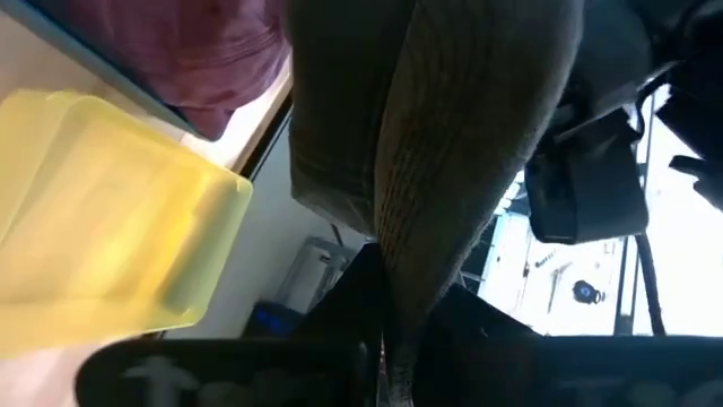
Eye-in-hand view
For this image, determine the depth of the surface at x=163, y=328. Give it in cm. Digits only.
39.9
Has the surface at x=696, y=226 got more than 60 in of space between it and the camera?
yes
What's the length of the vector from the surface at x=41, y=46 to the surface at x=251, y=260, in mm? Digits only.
2274
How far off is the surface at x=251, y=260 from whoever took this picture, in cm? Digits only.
243.5
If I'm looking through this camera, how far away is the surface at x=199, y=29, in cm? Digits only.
26.7
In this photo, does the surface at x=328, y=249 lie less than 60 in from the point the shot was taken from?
no
